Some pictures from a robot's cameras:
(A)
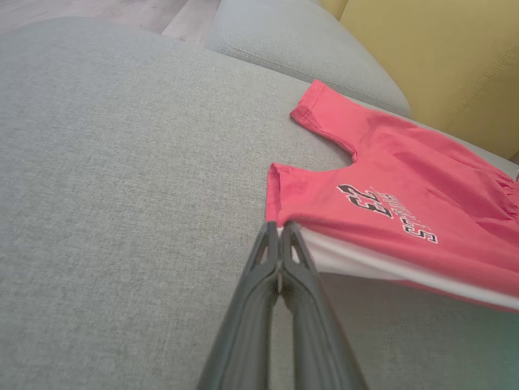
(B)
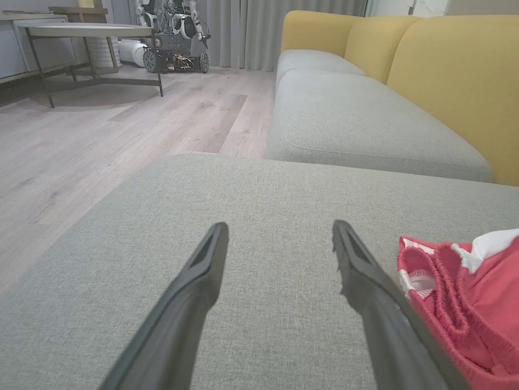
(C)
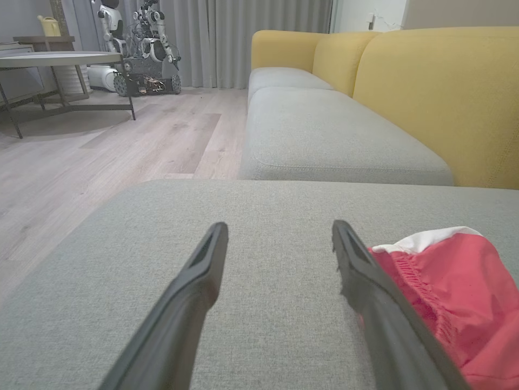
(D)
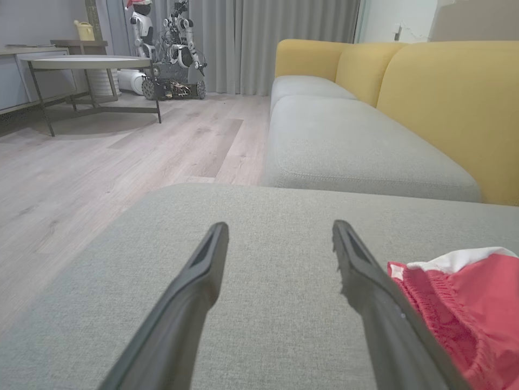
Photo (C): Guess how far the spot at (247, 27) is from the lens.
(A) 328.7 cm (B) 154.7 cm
A
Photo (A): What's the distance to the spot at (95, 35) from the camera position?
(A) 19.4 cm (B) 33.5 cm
B
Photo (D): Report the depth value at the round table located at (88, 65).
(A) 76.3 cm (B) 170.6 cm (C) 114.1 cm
B
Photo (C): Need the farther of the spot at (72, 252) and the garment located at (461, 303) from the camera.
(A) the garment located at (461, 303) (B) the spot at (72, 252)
B
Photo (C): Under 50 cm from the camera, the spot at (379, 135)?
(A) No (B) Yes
A
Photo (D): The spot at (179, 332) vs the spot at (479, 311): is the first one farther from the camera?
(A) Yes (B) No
B
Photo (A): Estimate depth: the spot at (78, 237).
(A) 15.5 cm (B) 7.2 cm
A
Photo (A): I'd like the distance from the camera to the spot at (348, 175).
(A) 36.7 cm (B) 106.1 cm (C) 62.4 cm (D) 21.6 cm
D
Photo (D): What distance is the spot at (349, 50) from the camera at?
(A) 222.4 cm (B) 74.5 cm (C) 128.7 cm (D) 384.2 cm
A
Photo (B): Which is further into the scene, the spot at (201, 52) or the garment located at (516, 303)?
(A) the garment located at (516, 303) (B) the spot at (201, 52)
B
